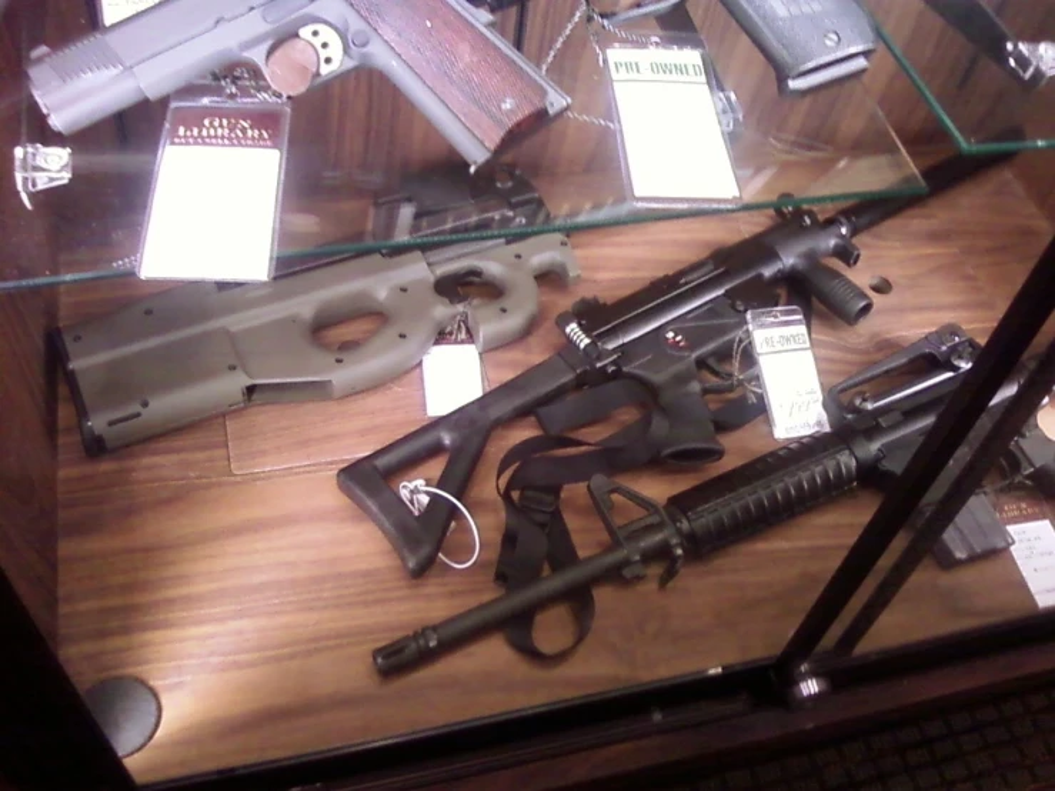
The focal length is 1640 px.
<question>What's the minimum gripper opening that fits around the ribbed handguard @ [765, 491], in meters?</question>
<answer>Roughly 0.054 meters.</answer>
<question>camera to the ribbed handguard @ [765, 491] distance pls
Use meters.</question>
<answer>That's 1.316 meters.</answer>
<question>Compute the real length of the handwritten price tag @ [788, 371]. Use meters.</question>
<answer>Probably 0.111 meters.</answer>
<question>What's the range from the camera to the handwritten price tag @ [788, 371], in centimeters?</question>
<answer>Around 138.6 centimeters.</answer>
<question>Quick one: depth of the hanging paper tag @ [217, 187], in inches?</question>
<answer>It's about 41.5 inches away.</answer>
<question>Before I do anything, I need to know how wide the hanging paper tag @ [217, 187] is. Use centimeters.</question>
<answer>8.2 centimeters</answer>
